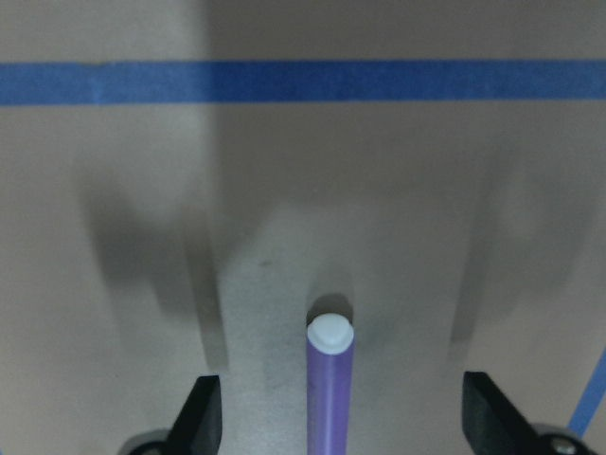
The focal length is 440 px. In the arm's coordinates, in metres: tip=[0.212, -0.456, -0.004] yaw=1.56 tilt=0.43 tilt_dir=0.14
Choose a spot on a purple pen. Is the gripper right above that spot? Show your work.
Purple pen: pixel (329, 331)
Where the gripper would land: (339, 386)
Gap right in the image ≈ -0.005 m
Gap up in the image ≈ 0.030 m
Image right, in the arm's axes = (cos(yaw), sin(yaw)) = (cos(1.56), sin(1.56)) = (0.011, 1.000)
Image up, in the arm's axes = (-sin(yaw), cos(yaw)) = (-1.000, 0.011)
Move = gap right × image right + gap up × image up = -0.005 × (0.011, 1.000) + 0.030 × (-1.000, 0.011) = (-0.030, -0.005) m
New position = tip + move = (0.212, -0.456) + (-0.030, -0.005) = (0.182, -0.461) m
Length of the move = √((-0.030)² + (-0.005)²) = 0.030 m
Lined up (within 0.02 m)? 0.030 ≥ 0.02, so no
